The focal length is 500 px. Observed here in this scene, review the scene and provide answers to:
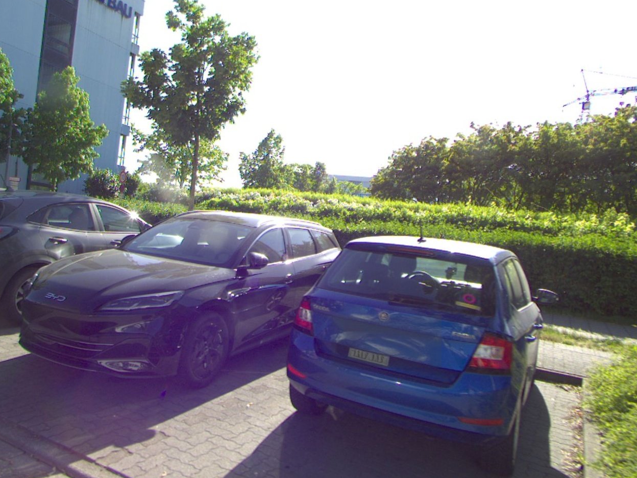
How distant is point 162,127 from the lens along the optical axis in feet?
32.8

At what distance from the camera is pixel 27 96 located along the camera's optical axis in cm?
3492

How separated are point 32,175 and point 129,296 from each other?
126 ft

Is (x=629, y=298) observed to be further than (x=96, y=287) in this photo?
Yes

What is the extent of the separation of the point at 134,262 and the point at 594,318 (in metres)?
9.79

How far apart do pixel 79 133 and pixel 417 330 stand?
34.7 metres

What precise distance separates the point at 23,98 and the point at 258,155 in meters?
17.5

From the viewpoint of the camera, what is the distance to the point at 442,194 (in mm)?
26832

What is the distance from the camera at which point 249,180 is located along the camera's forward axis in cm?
3398

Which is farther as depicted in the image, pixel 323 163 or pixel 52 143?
pixel 323 163

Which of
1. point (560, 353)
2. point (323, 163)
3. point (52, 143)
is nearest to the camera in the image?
point (560, 353)

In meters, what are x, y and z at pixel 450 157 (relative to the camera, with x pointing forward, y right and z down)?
(26.45, 6.65, -3.99)

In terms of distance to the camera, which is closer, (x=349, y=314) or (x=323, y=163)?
(x=349, y=314)

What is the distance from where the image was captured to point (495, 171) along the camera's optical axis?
25137mm

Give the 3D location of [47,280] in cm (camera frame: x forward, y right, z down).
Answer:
(419, -236, 35)

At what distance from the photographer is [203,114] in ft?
35.8

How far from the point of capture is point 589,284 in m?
11.4

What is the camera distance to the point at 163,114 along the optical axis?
9.75 m

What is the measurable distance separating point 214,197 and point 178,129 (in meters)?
11.5

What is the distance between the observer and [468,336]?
3194 millimetres

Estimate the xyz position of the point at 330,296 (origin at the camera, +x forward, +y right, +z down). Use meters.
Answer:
(3.60, 0.08, 0.39)

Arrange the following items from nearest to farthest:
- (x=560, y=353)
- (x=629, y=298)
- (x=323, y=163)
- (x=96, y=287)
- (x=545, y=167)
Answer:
(x=96, y=287)
(x=560, y=353)
(x=629, y=298)
(x=545, y=167)
(x=323, y=163)

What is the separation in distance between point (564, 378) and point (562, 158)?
1943 cm
